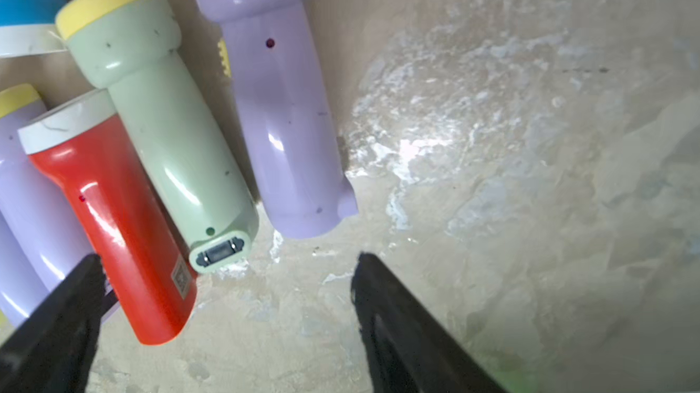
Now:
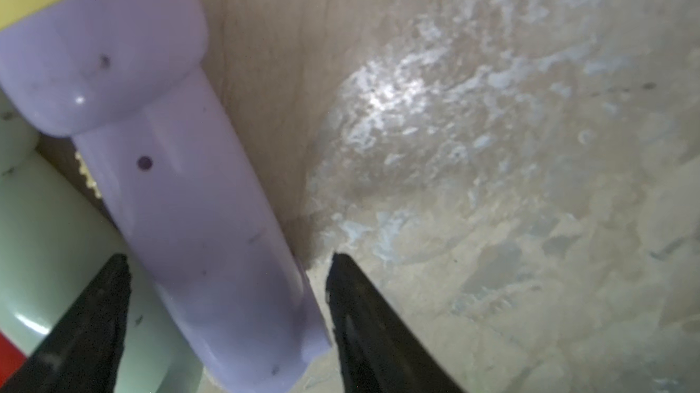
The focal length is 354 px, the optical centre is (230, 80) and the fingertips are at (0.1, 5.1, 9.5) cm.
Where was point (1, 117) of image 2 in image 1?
[171, 17]
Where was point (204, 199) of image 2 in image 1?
[296, 78]
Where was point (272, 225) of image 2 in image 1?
[331, 117]
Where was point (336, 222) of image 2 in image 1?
[369, 143]
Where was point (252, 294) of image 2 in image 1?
[314, 152]
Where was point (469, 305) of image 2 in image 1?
[461, 227]
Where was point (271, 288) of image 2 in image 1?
[327, 155]
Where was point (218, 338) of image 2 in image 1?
[290, 169]
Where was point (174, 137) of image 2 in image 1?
[287, 34]
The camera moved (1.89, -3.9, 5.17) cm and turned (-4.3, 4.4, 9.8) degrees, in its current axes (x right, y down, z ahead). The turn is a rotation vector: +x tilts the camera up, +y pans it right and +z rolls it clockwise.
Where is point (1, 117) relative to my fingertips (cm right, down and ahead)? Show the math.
Match in image 1: (171, 17)
Lens distortion: small
With the camera's turn undone = (171, 17) rotated by (4.3, -4.4, -9.8) degrees = (129, 2)
Parallax in x = 129 - 1 = 128 px
Pixels from centre = 129 - 230 = -101 px
Depth = (focal length · move right - pixels from centre · move ahead) / parallax = (354 · 1.89 - (-101) · 5.17) / 128 = (669.06 - (-522.17)) / 128 = 1191.23 / 128 = 9.3 cm
Right of the camera = (x - centre x) · depth / focal length = (1 - 230) · 9.3 / 354 = -6.0 cm
Down from the camera = (y - centre y) · depth / focal length = (117 - 80) · 9.3 / 354 = 1.0 cm
Offset = (right, down, depth) - fingertips = (-6.0, 1.0, 9.3) - (0.1, 5.1, 9.5) = (-6.1, -4.1, -0.2) cm
Between the fingers? no
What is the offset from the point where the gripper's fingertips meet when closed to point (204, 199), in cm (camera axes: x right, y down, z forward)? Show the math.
Match in image 1: (296, 78)
Lens distortion: small
With the camera's turn undone = (296, 78) rotated by (4.3, -4.4, -9.8) degrees = (265, 43)
Parallax in y = 43 - 199 = -156 px
Pixels from centre = 43 - 80 = -37 px
Depth = (focal length · move down - pixels from centre · move ahead) / parallax = (354 · (-3.9) - (-37) · 5.17) / (-156) = (-1380.6 - (-191.29)) / (-156) = -1189.31 / (-156) = 7.6 cm
Right of the camera ≈ -0.6 cm
Down from the camera ≈ 2.4 cm
Offset = (right, down, depth) - fingertips = (-0.6, 2.4, 7.6) - (0.1, 5.1, 9.5) = (-0.7, -2.7, -1.9) cm
Between the fingers? no
